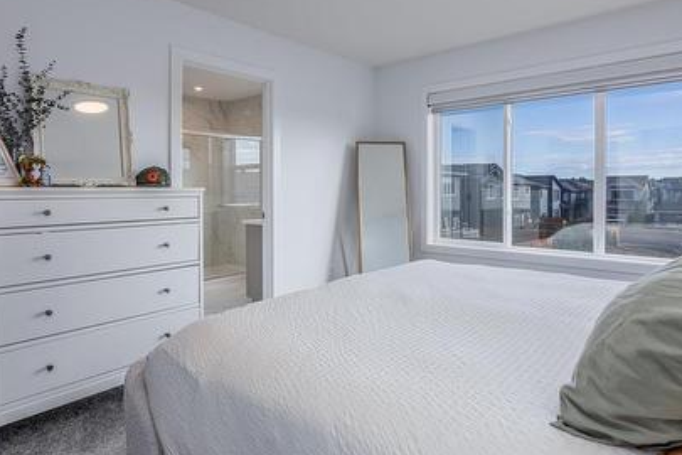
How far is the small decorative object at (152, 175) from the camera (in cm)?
255.3
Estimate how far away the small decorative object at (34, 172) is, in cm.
208.4
